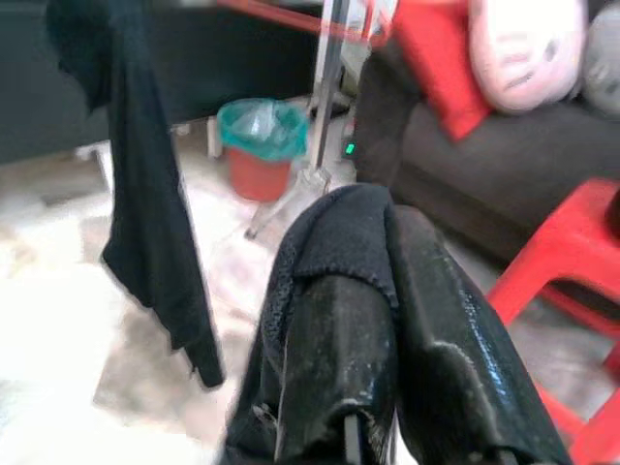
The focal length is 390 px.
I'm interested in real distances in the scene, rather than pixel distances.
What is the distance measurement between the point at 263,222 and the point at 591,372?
35.59 inches

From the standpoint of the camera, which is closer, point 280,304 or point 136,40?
point 280,304

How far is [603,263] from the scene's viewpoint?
1.896 ft

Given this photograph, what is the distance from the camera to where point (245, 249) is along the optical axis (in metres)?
1.084

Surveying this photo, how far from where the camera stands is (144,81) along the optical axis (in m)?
0.386

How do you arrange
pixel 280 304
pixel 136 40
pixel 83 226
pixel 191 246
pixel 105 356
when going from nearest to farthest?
pixel 280 304 → pixel 136 40 → pixel 191 246 → pixel 105 356 → pixel 83 226

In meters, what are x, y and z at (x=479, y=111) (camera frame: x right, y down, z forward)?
(0.403, -0.273, 0.955)

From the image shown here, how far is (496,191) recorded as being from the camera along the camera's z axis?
3.154 ft

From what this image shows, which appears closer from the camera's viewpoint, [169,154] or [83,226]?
[169,154]

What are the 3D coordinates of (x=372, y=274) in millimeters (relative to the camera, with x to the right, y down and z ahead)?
(9, 8, 62)

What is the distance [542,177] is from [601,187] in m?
0.158

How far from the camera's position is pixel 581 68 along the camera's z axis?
1.008 metres

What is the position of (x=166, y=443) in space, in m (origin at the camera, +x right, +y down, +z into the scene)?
(-0.271, 0.405, 0.726)

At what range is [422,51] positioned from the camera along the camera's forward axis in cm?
93.1

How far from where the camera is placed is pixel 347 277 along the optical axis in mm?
62

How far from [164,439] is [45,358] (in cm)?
31.4

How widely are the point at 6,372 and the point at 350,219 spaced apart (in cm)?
98.8

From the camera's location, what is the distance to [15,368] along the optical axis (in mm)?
794

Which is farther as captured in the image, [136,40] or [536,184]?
[536,184]

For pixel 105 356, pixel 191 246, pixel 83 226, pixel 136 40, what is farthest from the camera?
pixel 83 226

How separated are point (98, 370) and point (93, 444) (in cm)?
14.4

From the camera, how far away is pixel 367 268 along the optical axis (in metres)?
0.063
